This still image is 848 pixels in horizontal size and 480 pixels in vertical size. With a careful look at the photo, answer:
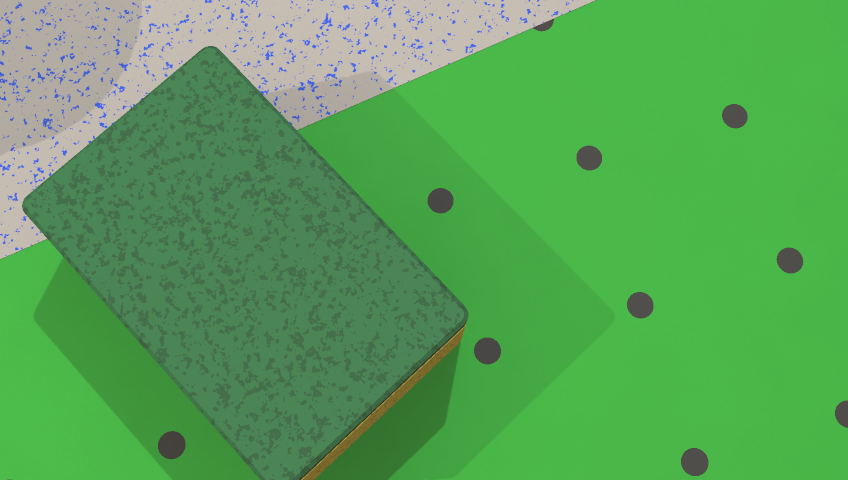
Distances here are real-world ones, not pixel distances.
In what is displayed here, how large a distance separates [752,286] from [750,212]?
2.0 cm

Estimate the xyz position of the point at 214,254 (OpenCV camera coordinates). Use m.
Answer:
(-0.048, 0.003, 0.241)

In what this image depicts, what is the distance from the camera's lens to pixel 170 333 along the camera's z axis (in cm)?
23.7

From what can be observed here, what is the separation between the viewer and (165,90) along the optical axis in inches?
9.84

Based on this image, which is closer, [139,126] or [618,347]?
[139,126]

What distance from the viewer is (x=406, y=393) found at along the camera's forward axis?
0.273 m

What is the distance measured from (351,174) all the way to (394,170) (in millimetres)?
12

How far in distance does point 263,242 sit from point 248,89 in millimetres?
37

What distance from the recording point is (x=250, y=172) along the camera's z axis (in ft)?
0.806

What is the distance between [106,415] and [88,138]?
7.5cm

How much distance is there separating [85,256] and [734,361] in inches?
6.43

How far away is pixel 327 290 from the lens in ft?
0.786

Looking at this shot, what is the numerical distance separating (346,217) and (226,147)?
3.3 centimetres

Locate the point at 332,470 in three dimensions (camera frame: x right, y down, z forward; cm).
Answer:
(-2.3, 5.8, 26.8)

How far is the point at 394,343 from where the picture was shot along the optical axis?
23.7 cm

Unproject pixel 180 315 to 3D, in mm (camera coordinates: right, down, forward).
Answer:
(-55, 17, 238)

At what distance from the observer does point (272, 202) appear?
244 mm

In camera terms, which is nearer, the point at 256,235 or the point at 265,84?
the point at 256,235

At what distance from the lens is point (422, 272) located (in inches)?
9.48

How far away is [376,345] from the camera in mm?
237

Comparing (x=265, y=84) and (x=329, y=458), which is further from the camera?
(x=265, y=84)
